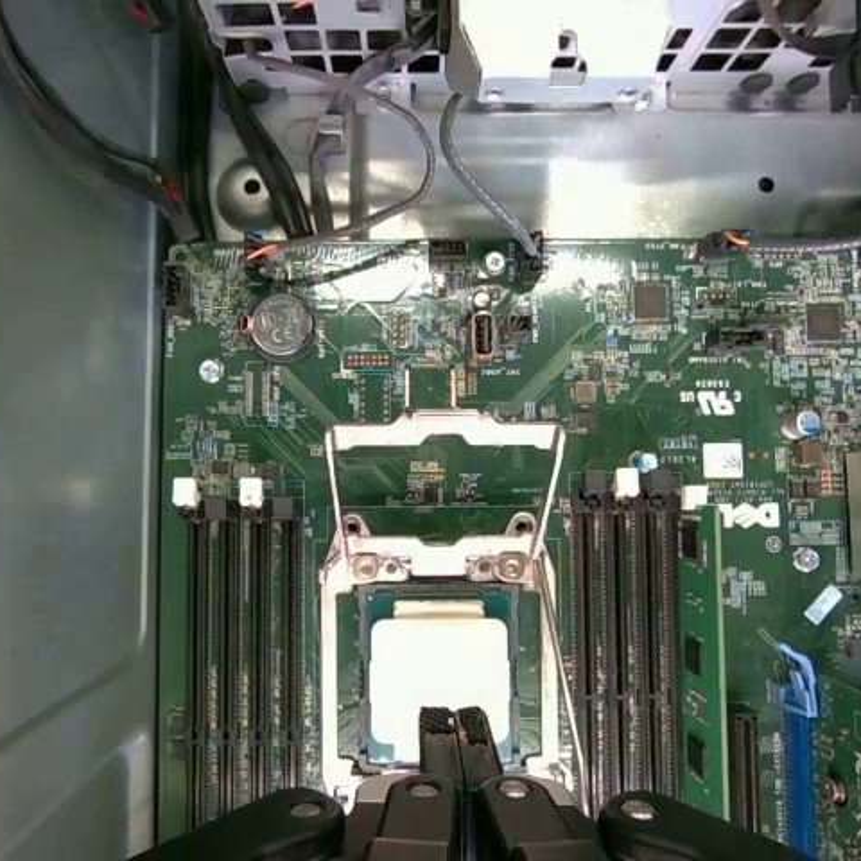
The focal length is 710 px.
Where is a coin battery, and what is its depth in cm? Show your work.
Position in the image: (280, 325)
Opposite edges: (259, 301), (305, 351)
Apparent size = sqrt((305 - 259)^2 + (351 - 301)^2) = 68 px
Real size ≈ 2.3 cm
Depth = focal length * real size / apparent size = 710 * 2.3 / 68 = 24.0 cm
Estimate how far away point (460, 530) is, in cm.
23.2
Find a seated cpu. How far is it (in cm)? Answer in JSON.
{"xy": [440, 671], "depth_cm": 21.9}
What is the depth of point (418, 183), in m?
0.26
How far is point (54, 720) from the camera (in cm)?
16.7
